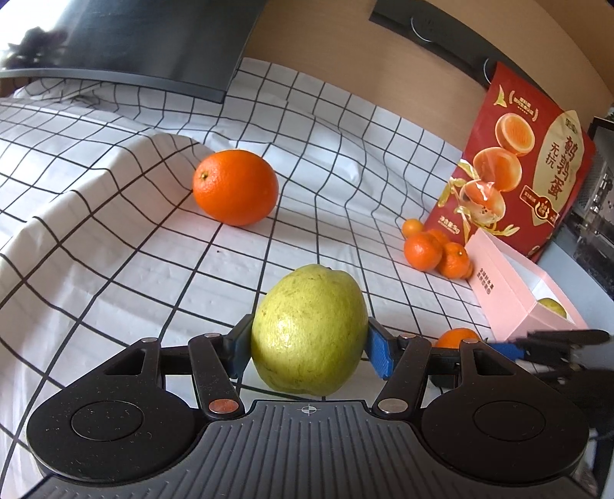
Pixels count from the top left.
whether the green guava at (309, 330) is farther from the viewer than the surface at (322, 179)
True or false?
False
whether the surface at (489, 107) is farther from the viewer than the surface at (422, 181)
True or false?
False
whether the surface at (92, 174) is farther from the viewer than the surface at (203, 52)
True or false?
False
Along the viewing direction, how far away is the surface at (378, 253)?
The camera is 32.9 cm from the surface at (378, 253).
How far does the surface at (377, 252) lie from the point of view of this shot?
The depth is 33.0 cm.
